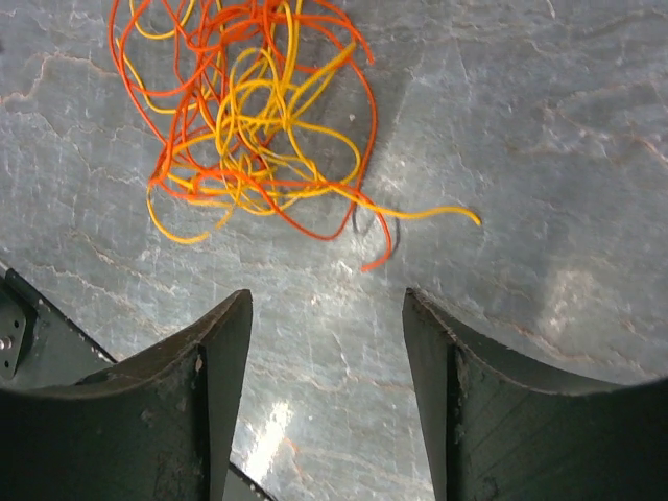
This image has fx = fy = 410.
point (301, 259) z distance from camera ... 22cm
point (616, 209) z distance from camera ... 16cm
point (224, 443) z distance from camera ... 11cm
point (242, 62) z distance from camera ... 22cm
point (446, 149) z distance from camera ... 18cm
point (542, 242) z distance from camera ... 17cm
